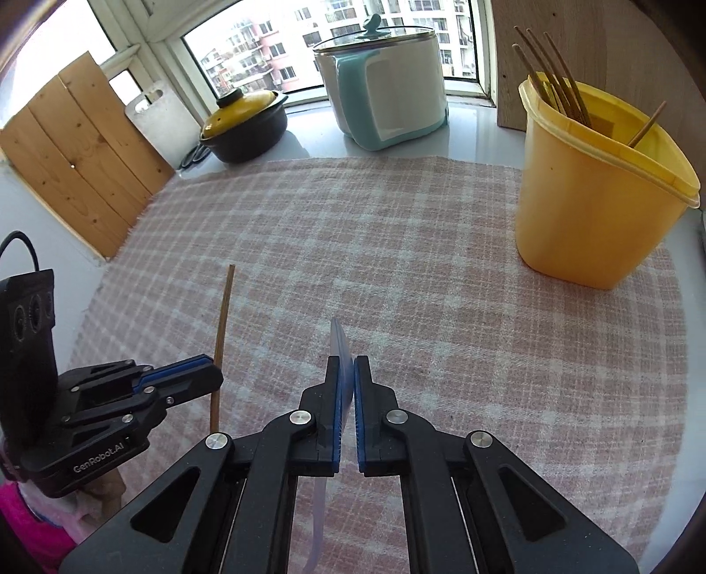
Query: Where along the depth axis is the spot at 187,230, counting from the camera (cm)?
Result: 35.8
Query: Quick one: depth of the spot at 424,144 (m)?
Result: 0.312
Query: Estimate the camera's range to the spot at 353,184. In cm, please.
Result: 29.9
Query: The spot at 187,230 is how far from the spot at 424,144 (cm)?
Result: 36.5
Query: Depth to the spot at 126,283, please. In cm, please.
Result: 35.5
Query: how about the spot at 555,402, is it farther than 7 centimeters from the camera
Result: yes
